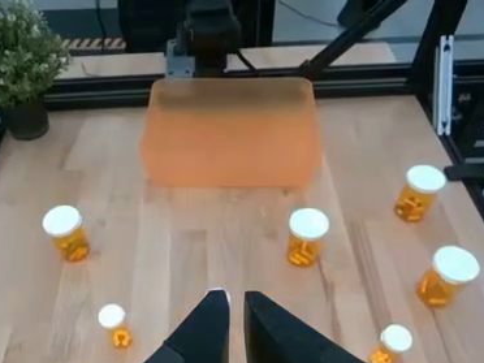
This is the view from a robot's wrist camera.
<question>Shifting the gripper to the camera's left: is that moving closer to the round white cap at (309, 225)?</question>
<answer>no</answer>
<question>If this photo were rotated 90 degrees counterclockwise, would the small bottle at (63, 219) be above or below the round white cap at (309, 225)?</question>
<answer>below</answer>
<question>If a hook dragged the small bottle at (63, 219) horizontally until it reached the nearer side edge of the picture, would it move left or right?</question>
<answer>left</answer>
